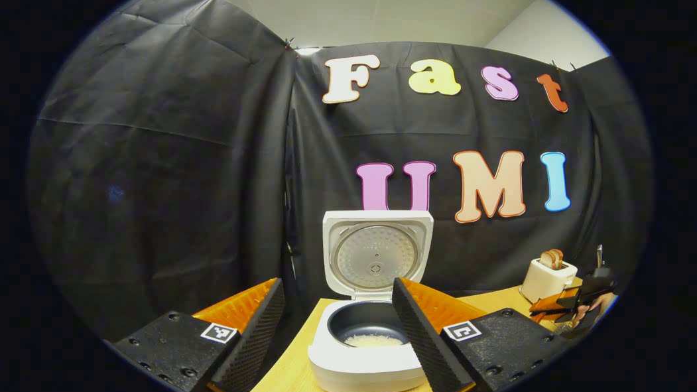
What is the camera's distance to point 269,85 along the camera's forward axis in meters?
0.730

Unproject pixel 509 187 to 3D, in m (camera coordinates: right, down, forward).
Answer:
(0.644, -0.028, 0.668)

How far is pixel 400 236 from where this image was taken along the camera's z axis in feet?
1.444

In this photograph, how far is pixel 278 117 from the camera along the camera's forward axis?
0.774m

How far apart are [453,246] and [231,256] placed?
77.3cm

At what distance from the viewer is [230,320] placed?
0.260ft

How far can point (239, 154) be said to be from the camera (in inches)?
22.93

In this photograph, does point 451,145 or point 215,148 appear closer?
point 215,148

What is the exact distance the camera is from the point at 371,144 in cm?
82.2

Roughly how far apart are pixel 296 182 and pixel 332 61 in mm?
726

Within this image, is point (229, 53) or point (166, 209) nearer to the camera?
point (166, 209)

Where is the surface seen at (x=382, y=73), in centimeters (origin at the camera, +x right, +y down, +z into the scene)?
(16.3, -62.5, 80.8)

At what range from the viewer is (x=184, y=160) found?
387mm

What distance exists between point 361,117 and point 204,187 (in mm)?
672

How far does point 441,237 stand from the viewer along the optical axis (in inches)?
29.37

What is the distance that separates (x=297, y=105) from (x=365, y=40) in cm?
58.2

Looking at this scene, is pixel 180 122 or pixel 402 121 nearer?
pixel 180 122
